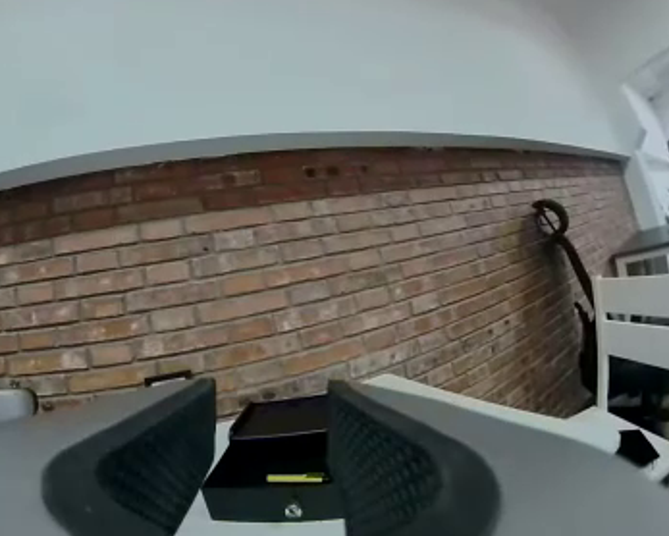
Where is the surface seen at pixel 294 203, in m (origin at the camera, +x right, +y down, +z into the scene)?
(-0.112, -0.184, 0.808)

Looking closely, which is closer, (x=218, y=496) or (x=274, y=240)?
(x=218, y=496)

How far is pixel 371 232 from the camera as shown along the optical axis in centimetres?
89.5

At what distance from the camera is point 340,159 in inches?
35.20

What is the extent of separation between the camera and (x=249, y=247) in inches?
29.07

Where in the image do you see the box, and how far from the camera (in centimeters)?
(272, 494), 29.8 centimeters

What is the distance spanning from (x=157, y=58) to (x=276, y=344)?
32.85 inches

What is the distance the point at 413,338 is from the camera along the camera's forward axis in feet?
2.918

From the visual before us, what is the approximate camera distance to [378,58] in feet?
2.845

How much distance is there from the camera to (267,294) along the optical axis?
0.737m

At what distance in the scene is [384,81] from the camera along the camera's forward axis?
2.792 ft

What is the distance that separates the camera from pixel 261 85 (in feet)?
2.204

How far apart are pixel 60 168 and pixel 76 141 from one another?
8.5 centimetres

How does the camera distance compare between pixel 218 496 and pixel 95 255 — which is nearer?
pixel 218 496

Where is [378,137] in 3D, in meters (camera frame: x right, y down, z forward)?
(0.145, -0.390, 0.843)

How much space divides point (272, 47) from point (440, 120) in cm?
59.4

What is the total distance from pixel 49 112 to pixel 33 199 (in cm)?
24.5

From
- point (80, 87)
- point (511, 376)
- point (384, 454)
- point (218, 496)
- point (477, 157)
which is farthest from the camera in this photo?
point (477, 157)
